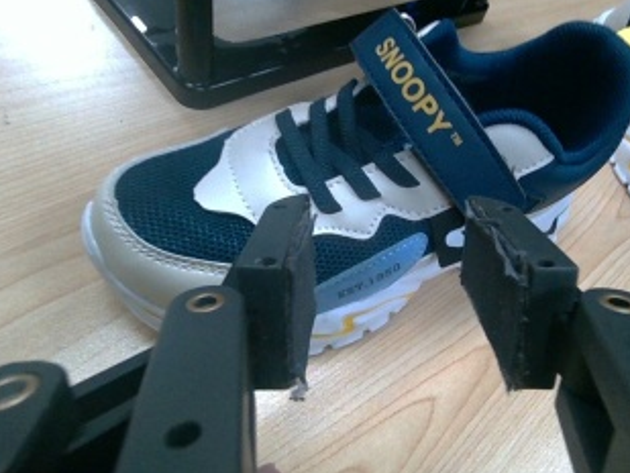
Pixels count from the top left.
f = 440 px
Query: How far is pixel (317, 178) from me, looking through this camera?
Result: 150 mm.
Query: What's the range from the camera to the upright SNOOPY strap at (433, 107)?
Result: 142 mm.
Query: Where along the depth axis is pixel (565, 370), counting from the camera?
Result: 76 mm.
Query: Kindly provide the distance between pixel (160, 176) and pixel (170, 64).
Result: 107 mm.
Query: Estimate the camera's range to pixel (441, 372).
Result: 183 mm.
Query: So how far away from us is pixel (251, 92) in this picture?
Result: 251 mm.
